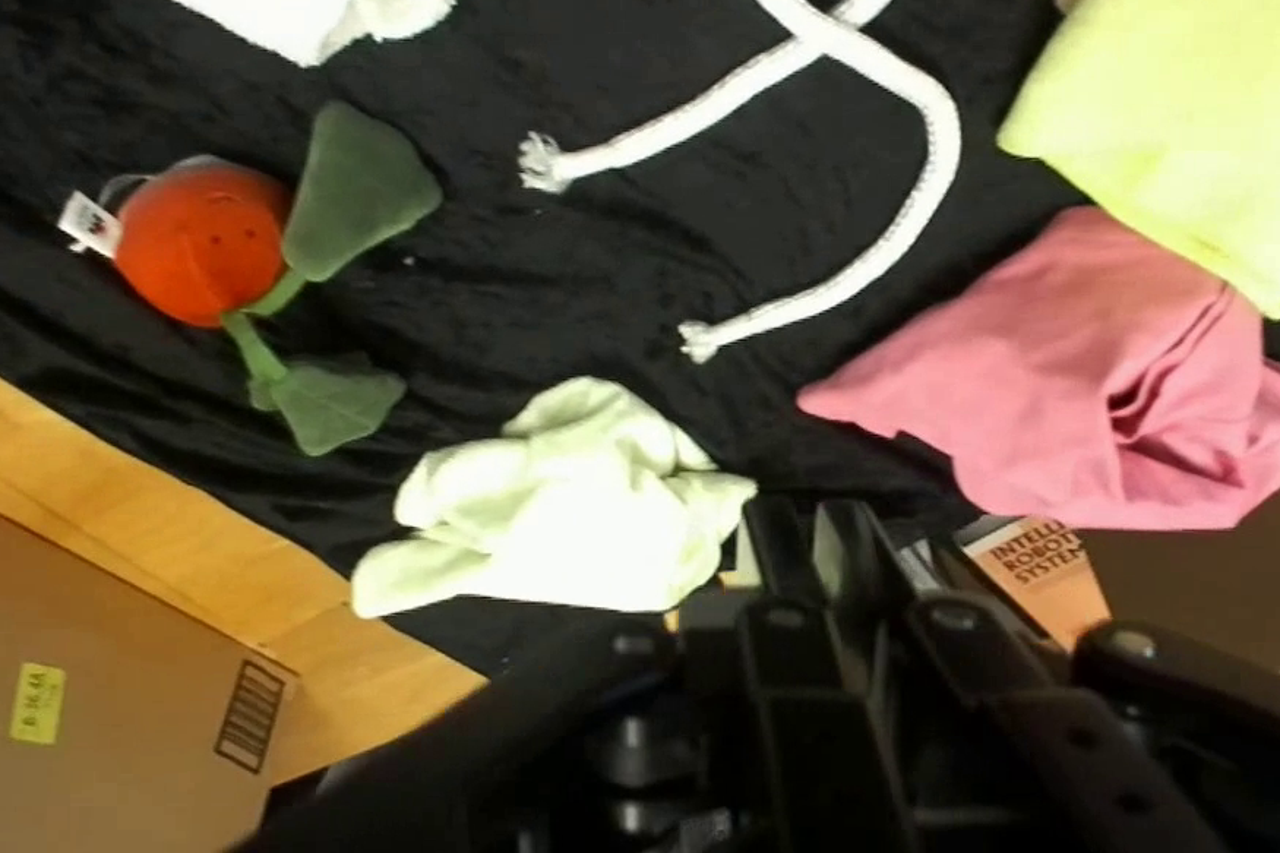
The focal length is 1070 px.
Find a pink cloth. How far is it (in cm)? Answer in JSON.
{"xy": [1093, 388], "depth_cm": 48.2}
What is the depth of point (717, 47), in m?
0.471
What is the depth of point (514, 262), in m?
0.555
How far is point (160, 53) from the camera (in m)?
0.483
